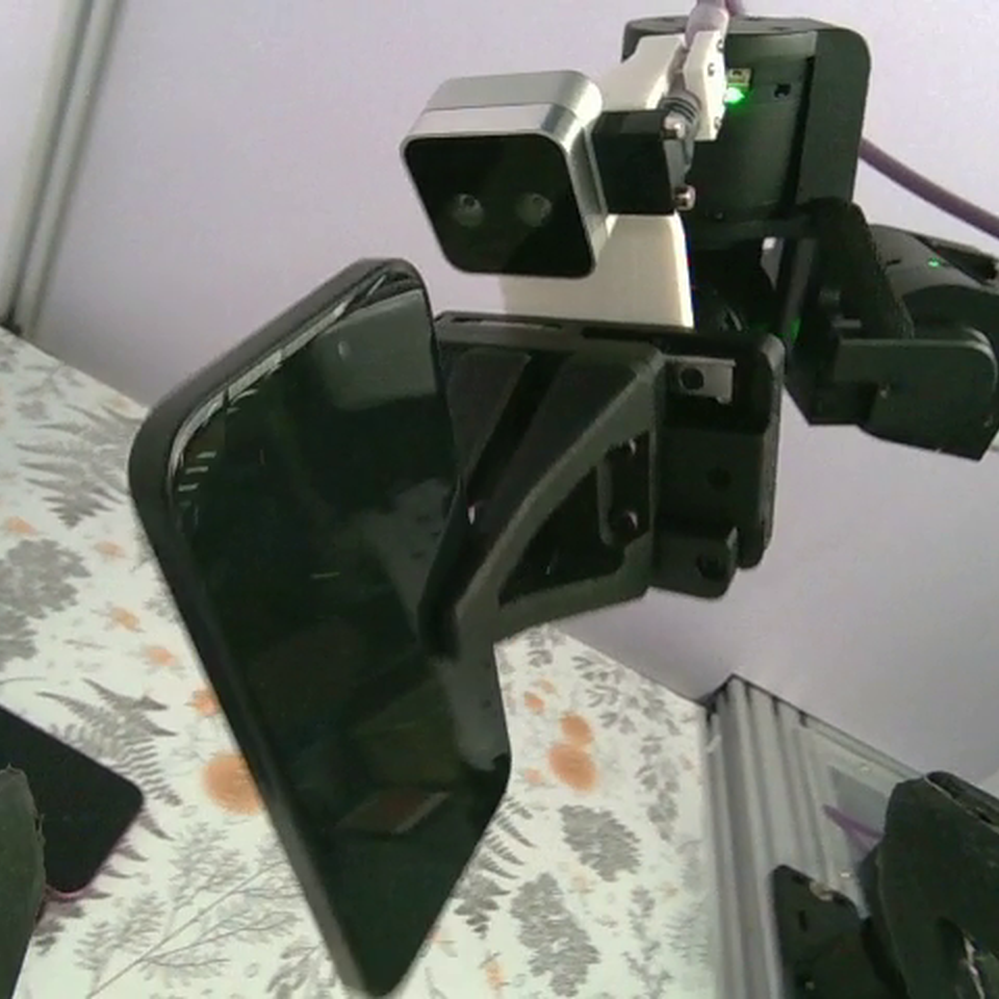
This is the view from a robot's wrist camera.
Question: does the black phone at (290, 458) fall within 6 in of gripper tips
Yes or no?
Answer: Yes.

